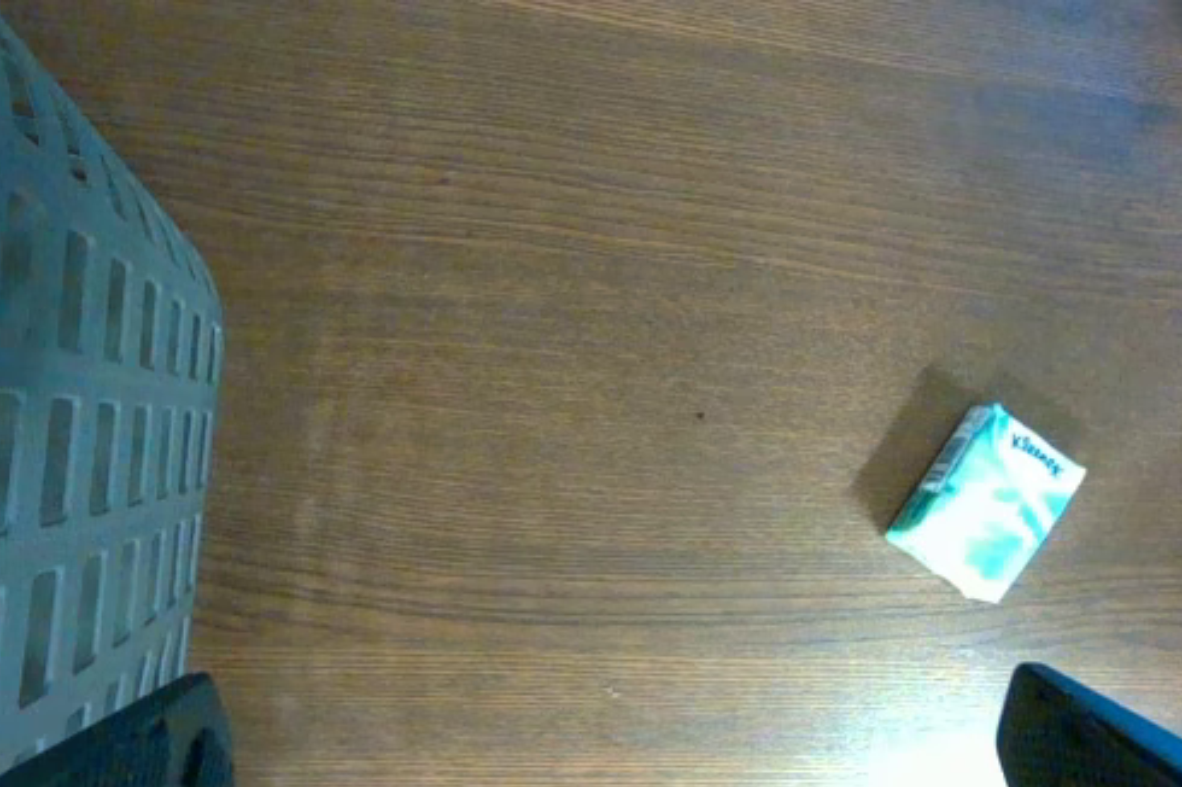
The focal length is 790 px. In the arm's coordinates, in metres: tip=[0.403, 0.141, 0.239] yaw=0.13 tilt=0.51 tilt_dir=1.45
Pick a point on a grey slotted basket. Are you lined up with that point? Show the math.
Grey slotted basket: at (34, 310)
Spot straight below the gripper: (539, 536)
Error right in the image ≈ -0.104 m
Error up in the image ≈ 0.058 m
Image right, in the arm's axes = (cos(yaw), sin(yaw)) = (cos(0.13), sin(0.13)) = (0.992, 0.130)
Image up, in the arm's axes = (-sin(yaw), cos(yaw)) = (-0.130, 0.992)
Move = error right * image right + error up * image up = -0.104 * (0.992, 0.130) + 0.058 * (-0.130, 0.992) = (-0.111, 0.044) m
New position = tip + move = (0.403, 0.141) + (-0.111, 0.044) = (0.292, 0.185) m
Length of the move = sqrt((-0.111)^2 + 0.044^2) = 0.119 m
Lined up (within 0.02 m)? 0.119 >= 0.02, so no
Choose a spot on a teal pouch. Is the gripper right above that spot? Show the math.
Teal pouch: at (985, 508)
Spot straight below the gripper: (539, 536)
Error right in the image ≈ 0.192 m
Error up in the image ≈ 0.014 m
Image right, in the arm's axes = (cos(yaw), sin(yaw)) = (cos(0.13), sin(0.13)) = (0.992, 0.130)
Image up, in the arm's axes = (-sin(yaw), cos(yaw)) = (-0.130, 0.992)
Move = error right * image right + error up * image up = 0.192 * (0.992, 0.130) + 0.014 * (-0.130, 0.992) = (0.189, 0.039) m
New position = tip + move = (0.403, 0.141) + (0.189, 0.039) = (0.592, 0.180) m
Length of the move = sqrt(0.189^2 + 0.039^2) = 0.193 m
Lined up (within 0.02 m)? 0.193 >= 0.02, so no
